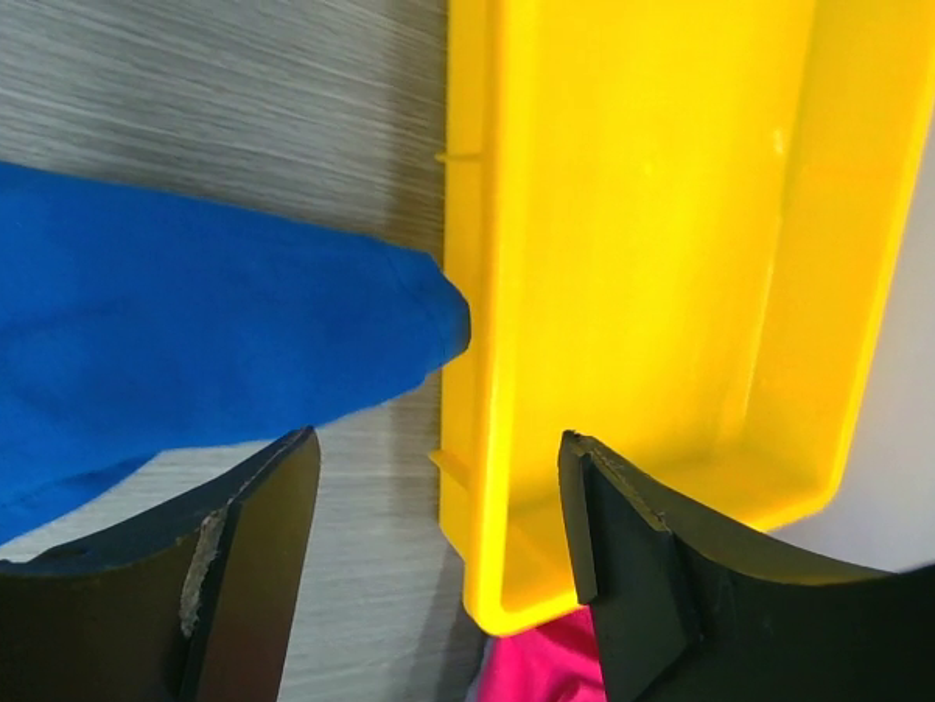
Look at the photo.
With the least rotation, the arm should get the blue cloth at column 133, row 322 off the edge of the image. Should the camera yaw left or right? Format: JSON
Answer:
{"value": "right"}
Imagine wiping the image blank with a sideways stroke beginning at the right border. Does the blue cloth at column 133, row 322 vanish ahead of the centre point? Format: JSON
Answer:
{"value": "no"}
